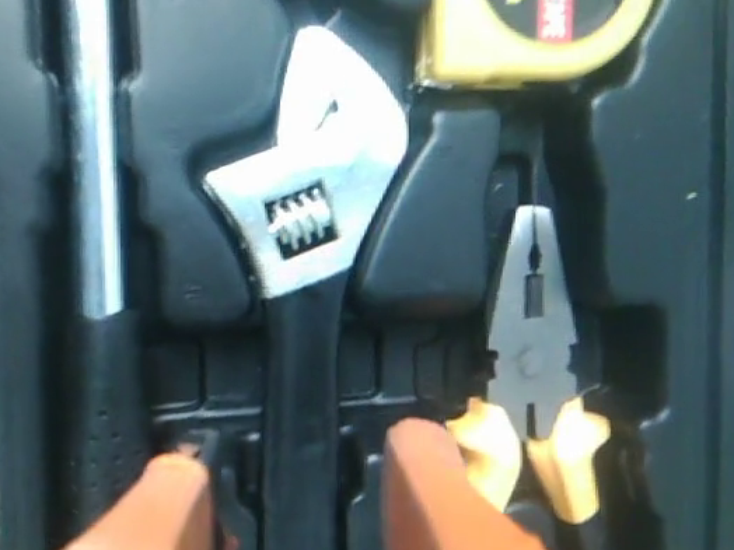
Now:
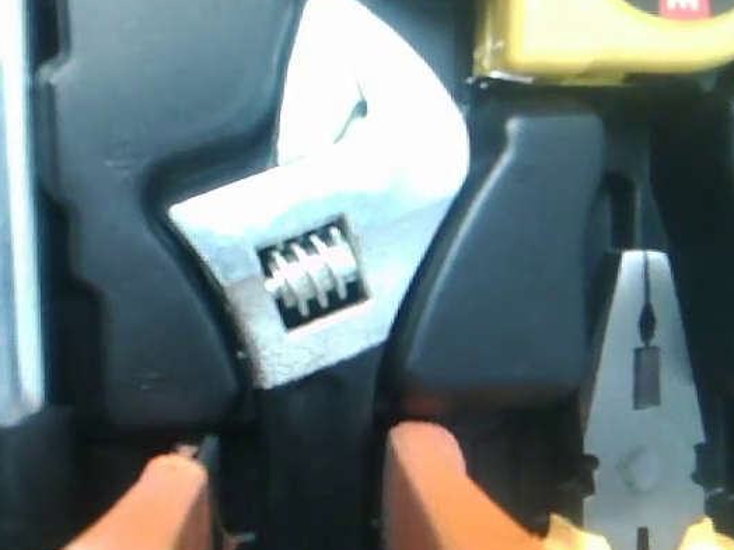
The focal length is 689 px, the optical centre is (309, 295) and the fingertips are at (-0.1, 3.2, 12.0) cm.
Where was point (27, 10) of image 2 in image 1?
[111, 43]
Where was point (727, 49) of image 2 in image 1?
[585, 63]
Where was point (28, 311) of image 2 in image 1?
[112, 243]
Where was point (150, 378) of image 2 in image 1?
[191, 290]
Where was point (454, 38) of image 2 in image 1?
[401, 56]
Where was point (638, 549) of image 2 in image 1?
[527, 419]
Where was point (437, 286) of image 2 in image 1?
[385, 229]
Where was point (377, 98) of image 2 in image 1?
[344, 100]
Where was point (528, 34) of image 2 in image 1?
[446, 54]
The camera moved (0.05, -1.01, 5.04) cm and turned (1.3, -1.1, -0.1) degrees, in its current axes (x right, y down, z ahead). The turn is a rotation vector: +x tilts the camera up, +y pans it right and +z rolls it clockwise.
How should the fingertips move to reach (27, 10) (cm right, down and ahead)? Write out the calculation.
In image 1: (111, 43)
Lens distortion: small
Corrected for the turn = (111, 43) rotated by (-1.3, 1.1, 0.1) degrees = (127, 62)
Shift in x = 127 - 27 = 100 px
Pixels from centre = 127 - 309 = -182 px
Depth = (focal length × move right - pixels from centre × move ahead) / shift = (689 × 0.05 - (-182) × 5.04) / 100 = (34.45 - (-917.28)) / 100 = 951.73 / 100 = 9.5 cm
Right of the camera = (x - centre x) × depth / focal length = (27 - 309) × 9.5 / 689 = -3.9 cm
Down from the camera = (y - centre y) × depth / focal length = (10 - 295) × 9.5 / 689 = -3.9 cm
Offset = (right, down, depth) - fingertips = (-3.9, -3.9, 9.5) - (-0.1, 3.2, 12.0) = (-3.8, -7.1, -2.5) cm
Between the fingers? no
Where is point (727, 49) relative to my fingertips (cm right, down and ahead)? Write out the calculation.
In image 1: (585, 63)
Lens distortion: small
Corrected for the turn = (585, 63) rotated by (-1.3, 1.1, 0.1) degrees = (599, 79)
Shift in x = 599 - 727 = -128 px
Pixels from centre = 599 - 309 = 290 px
Depth = (focal length × move right - pixels from centre × move ahead) / shift = (689 × 0.05 - 290 × 5.04) / (-128) = (34.45 - 1461.6) / (-128) = -1427.15 / (-128) = 11.1 cm
Right of the camera = (x - centre x) × depth / focal length = (727 - 309) × 11.1 / 689 = 6.7 cm
Down from the camera = (y - centre y) × depth / focal length = (49 - 295) × 11.1 / 689 = -4.0 cm
Offset = (right, down, depth) - fingertips = (6.7, -4.0, 11.1) - (-0.1, 3.2, 12.0) = (6.8, -7.2, -0.9) cm
Between the fingers? no
